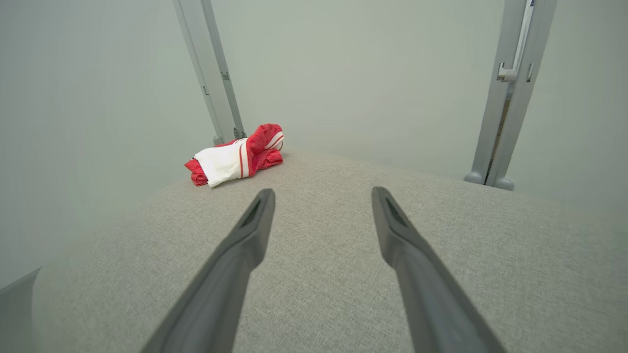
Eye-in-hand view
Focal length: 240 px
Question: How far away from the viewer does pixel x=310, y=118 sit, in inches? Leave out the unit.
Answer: 34.7

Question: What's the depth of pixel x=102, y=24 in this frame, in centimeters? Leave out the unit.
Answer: 71.3

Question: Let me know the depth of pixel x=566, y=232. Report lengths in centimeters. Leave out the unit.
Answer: 25.3

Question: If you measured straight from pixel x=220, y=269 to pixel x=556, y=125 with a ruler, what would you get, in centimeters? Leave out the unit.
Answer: 67.6

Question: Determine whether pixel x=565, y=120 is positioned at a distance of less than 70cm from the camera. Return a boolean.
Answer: True

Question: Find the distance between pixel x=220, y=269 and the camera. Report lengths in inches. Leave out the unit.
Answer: 2.7

